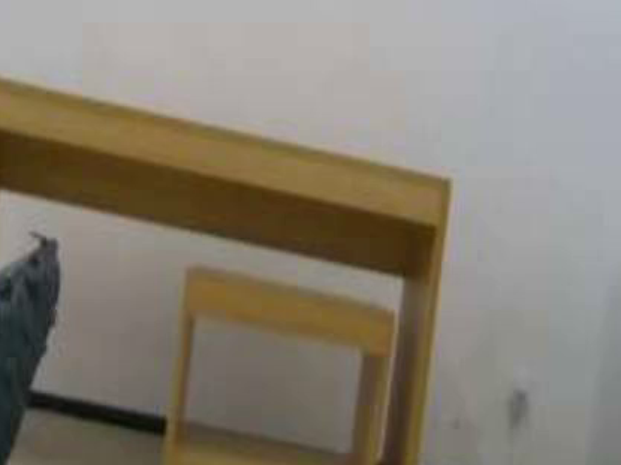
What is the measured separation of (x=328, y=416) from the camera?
2.473 m

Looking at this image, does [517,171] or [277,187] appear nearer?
[277,187]

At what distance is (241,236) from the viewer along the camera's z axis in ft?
7.320

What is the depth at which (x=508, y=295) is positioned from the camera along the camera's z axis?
2.557 metres

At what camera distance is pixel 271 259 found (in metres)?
2.472

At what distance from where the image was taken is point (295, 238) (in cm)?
219.4

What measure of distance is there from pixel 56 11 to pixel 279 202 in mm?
1000

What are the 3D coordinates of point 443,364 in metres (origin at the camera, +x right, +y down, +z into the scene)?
(0.461, 0.348, 2.532)

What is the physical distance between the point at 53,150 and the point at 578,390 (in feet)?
6.074

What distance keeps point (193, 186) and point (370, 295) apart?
0.774 m

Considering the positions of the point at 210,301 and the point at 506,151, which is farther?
the point at 506,151

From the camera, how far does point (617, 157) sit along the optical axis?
2.595 meters

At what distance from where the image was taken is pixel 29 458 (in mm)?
1936

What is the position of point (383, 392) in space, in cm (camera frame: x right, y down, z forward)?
(19.3, 32.5, 194.3)

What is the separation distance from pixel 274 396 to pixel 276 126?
69.4cm

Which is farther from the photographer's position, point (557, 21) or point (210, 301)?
point (557, 21)

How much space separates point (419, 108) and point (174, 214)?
90.8 cm

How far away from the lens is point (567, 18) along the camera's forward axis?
101.75 inches

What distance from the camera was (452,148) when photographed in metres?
2.545

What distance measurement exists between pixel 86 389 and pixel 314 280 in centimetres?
82.4

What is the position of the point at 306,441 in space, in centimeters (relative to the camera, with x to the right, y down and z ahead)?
(-2.0, 54.0, 246.2)
